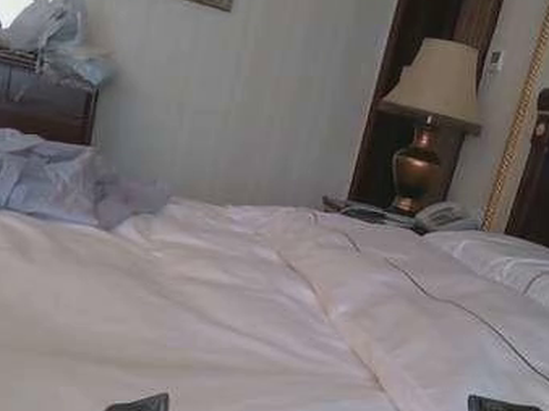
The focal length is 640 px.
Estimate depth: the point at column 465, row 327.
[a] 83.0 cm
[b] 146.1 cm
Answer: a
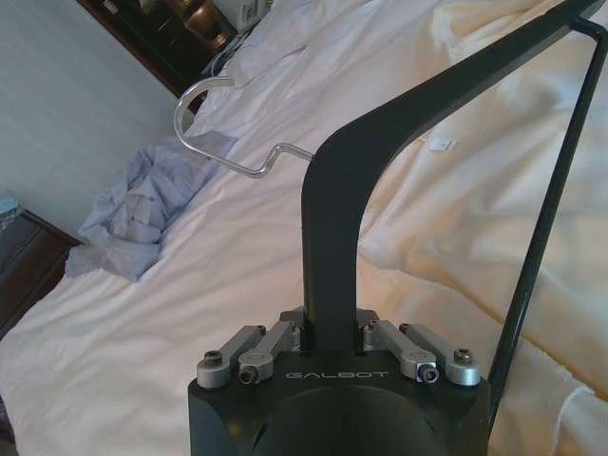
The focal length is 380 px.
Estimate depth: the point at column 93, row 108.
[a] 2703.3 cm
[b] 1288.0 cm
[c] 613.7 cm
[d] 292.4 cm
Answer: d
